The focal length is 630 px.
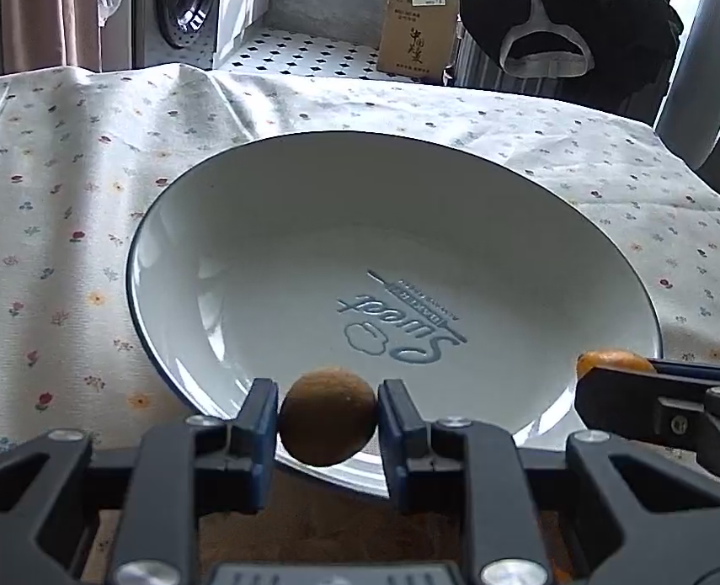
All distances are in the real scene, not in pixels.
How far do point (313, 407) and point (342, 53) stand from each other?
2.567m

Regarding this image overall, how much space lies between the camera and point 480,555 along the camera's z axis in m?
0.066

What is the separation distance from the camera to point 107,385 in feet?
0.689

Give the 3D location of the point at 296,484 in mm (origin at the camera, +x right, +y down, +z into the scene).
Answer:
(-20, 64, 200)

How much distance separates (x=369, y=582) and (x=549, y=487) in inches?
1.69

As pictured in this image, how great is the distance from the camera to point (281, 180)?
11.12 inches

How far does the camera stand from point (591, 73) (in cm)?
108.1

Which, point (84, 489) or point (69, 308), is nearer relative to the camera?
point (84, 489)

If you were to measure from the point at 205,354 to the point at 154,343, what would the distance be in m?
0.027

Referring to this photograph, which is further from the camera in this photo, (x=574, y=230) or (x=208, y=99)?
(x=208, y=99)

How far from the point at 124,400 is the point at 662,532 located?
0.186m

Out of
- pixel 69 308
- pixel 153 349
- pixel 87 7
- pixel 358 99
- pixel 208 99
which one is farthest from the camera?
pixel 87 7

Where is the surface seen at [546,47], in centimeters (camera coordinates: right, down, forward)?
(36.0, -45.8, 108.7)

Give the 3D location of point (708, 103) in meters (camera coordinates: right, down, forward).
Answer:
(0.733, -0.377, 1.116)

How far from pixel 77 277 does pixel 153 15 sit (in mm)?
1532

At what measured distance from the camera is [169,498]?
76 mm

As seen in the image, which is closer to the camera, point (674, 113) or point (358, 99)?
point (358, 99)

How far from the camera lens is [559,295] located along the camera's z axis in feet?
0.891

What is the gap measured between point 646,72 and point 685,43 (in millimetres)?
200

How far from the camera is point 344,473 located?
172mm

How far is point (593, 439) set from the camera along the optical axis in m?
0.095

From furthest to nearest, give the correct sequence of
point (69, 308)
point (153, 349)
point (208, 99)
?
point (208, 99) > point (69, 308) > point (153, 349)

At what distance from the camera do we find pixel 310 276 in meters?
0.269
